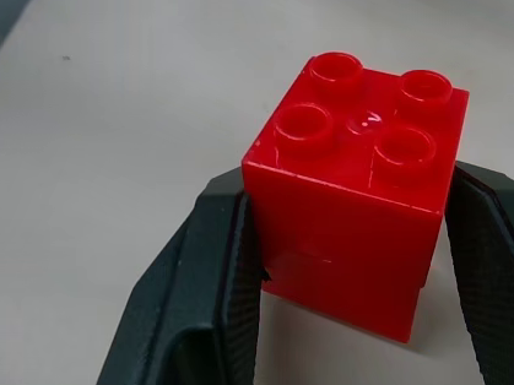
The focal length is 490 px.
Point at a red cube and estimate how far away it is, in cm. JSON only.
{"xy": [346, 171], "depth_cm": 7.8}
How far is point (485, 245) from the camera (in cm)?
7.8
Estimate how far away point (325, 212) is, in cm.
7.9
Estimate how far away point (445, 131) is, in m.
0.09
